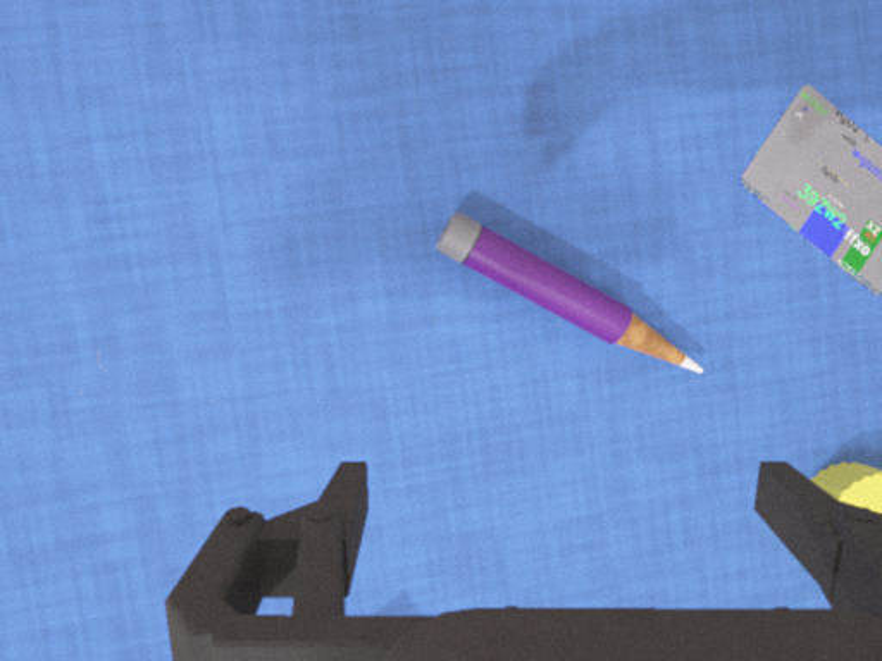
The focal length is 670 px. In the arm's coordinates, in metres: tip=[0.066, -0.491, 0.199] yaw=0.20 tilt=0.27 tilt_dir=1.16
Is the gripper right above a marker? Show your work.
Marker: at (553, 288)
Spot straight below the gripper: (460, 399)
Gap right in the image: about 0.035 m
Gap up in the image: about 0.046 m
Image right, in the arm's axes = (cos(yaw), sin(yaw)) = (cos(0.20), sin(0.20)) = (0.980, 0.199)
Image up, in the arm's axes = (-sin(yaw), cos(yaw)) = (-0.199, 0.980)
Move = gap right * image right + gap up * image up = 0.035 * (0.980, 0.199) + 0.046 * (-0.199, 0.980) = (0.025, 0.052) m
Target = tip + move = (0.066, -0.491) + (0.025, 0.052) = (0.091, -0.439) m
Distance to move = sqrt(0.025^2 + 0.052^2) = 0.058 m
Lined up (within 0.02 m)? 0.058 >= 0.02, so no
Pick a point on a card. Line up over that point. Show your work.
Card: at (824, 185)
Spot straight below the gripper: (460, 399)
Gap right in the image: about 0.163 m
Gap up in the image: about 0.090 m
Image right, in the arm's axes = (cos(yaw), sin(yaw)) = (cos(0.20), sin(0.20)) = (0.980, 0.199)
Image up, in the arm's axes = (-sin(yaw), cos(yaw)) = (-0.199, 0.980)
Move = gap right * image right + gap up * image up = 0.163 * (0.980, 0.199) + 0.090 * (-0.199, 0.980) = (0.142, 0.121) m
Target = tip + move = (0.066, -0.491) + (0.142, 0.121) = (0.208, -0.370) m
Distance to move = sqrt(0.142^2 + 0.121^2) = 0.187 m
Lined up already (within 0.02 m)? 0.187 >= 0.02, so no
